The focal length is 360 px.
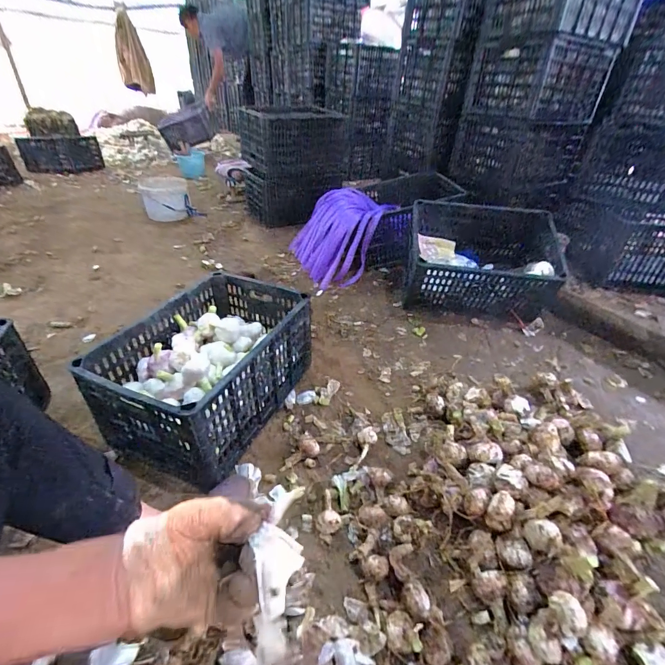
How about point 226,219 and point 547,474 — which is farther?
point 226,219

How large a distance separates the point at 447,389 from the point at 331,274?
0.667m

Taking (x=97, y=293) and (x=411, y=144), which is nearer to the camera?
(x=97, y=293)

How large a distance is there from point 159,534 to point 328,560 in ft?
1.507

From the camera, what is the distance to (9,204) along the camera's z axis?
7.003 feet

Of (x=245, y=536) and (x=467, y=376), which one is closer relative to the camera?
(x=245, y=536)

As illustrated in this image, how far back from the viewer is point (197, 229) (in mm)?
1873

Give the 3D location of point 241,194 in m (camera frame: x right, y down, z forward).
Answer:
(-0.583, -0.882, 2.296)

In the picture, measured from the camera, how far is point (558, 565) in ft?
1.702

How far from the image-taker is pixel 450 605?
1.852 ft

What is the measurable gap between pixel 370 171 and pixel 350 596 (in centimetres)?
227.3

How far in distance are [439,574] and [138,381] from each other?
0.687 metres

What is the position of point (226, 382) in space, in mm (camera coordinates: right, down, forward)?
(-190, 91, 646)

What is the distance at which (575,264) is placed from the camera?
1.297 metres

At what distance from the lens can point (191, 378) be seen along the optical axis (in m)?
0.731

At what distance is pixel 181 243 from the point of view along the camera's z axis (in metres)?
1.735

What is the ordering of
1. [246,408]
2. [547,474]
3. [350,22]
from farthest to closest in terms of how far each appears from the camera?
[350,22] → [246,408] → [547,474]

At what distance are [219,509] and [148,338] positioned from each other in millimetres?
670

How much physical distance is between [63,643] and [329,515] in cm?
46.2

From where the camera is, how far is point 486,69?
4.167 feet

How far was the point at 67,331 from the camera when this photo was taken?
1.125m

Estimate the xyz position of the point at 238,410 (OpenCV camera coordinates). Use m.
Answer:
(-0.192, 0.159, 0.735)

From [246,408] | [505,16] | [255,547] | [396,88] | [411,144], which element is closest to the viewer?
[255,547]
